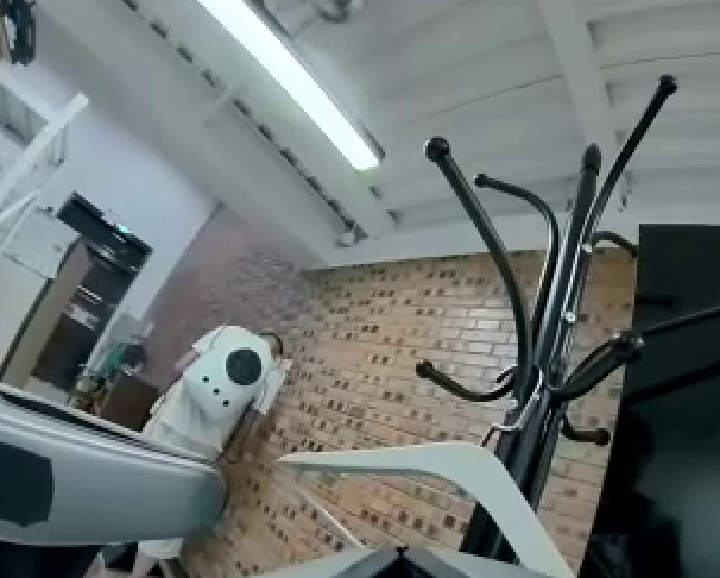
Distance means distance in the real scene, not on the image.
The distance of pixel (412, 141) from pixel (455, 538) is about 193 cm.
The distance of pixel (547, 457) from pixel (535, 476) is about 2 cm.
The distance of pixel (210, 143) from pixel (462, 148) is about 155 cm.
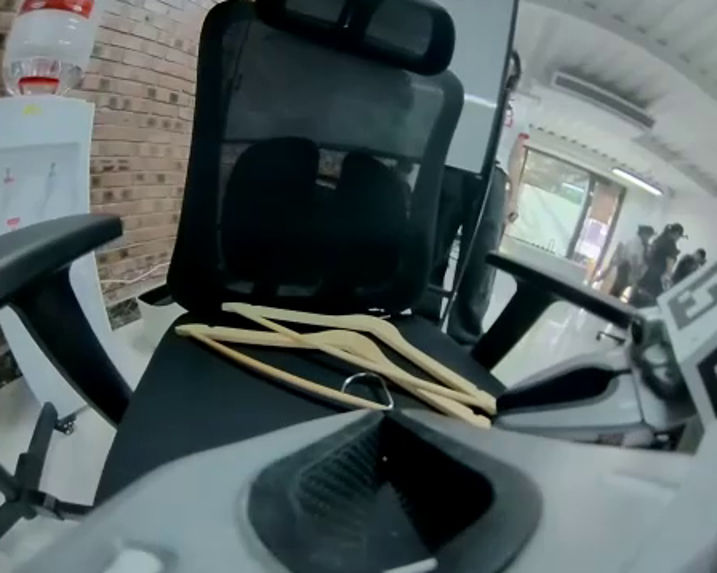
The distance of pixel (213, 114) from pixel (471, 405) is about 53 cm.
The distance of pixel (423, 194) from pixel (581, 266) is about 498 cm.
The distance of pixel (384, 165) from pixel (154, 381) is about 45 cm.
